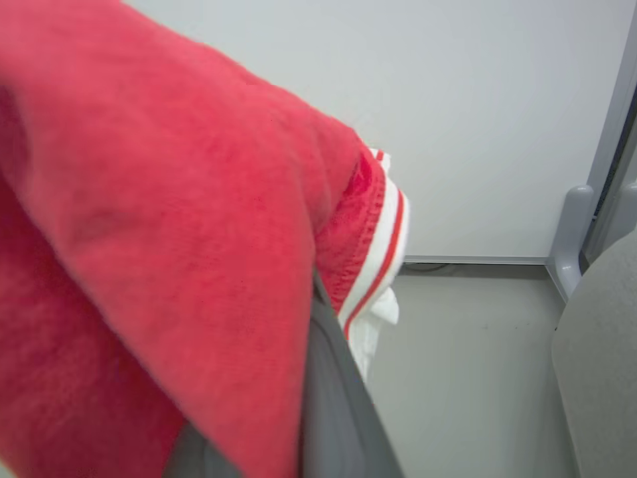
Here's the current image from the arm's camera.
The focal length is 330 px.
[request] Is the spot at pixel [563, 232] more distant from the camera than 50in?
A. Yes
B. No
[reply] B. No
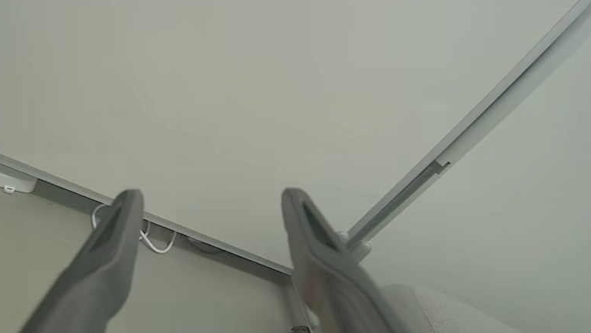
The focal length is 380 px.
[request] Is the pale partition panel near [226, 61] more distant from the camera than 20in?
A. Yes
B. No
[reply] A. Yes
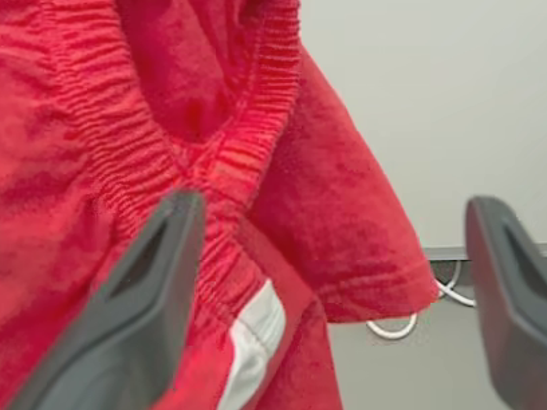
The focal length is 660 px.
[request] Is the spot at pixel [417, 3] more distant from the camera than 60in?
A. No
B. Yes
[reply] A. No
